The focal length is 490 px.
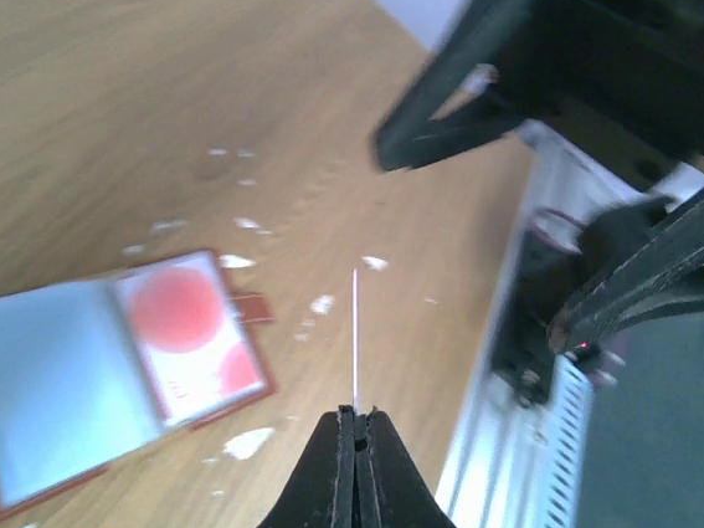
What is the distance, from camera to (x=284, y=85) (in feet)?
1.434

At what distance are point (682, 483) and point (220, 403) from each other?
0.483m

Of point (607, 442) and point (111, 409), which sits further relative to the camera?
point (607, 442)

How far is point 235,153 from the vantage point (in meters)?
0.374

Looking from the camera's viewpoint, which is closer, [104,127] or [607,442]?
[104,127]

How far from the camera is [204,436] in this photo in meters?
0.274

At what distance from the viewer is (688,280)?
0.128 m

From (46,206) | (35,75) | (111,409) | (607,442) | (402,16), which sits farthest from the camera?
(402,16)

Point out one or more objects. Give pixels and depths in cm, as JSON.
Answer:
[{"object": "metal rail", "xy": [554, 436], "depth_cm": 42.2}, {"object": "card holder", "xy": [94, 374], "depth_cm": 25.2}]

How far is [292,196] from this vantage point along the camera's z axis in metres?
0.385

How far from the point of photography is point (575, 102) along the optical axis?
16.6cm

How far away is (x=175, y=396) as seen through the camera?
269 mm

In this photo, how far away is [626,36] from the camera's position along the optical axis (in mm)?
140

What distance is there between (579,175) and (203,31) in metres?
0.520

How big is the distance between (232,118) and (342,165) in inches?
3.96

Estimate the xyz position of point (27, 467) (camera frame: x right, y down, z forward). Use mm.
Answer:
(-150, 94, 222)

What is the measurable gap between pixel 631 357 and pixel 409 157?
20.06 inches

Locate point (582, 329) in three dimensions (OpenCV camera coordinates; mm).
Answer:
(51, 15, 108)
